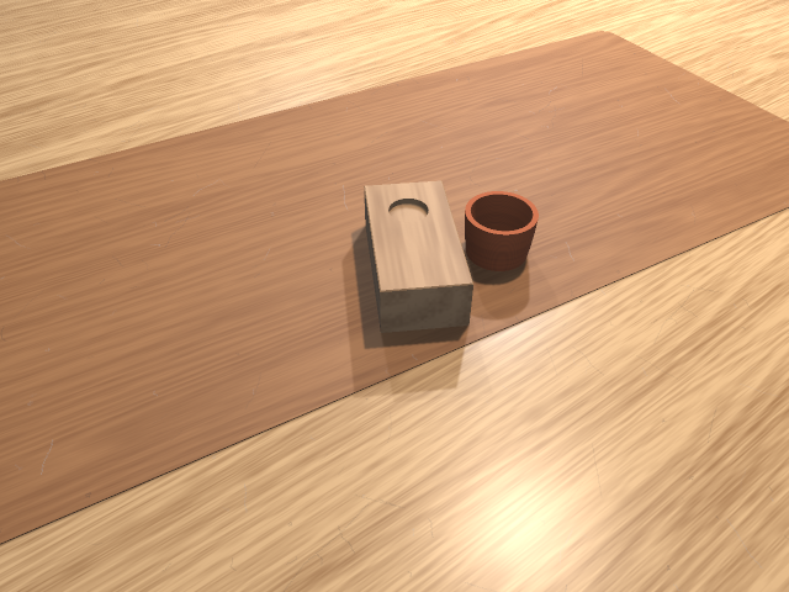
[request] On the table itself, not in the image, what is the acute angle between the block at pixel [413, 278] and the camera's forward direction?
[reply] 7°
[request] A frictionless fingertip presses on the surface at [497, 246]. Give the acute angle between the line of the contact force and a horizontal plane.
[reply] 4°
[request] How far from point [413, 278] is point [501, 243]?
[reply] 2 inches
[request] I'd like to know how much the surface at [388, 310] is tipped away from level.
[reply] 90°
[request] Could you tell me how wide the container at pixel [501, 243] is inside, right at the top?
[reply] 1 inch
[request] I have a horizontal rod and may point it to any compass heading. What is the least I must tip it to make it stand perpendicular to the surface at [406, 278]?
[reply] 90°
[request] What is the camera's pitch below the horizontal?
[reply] 43°
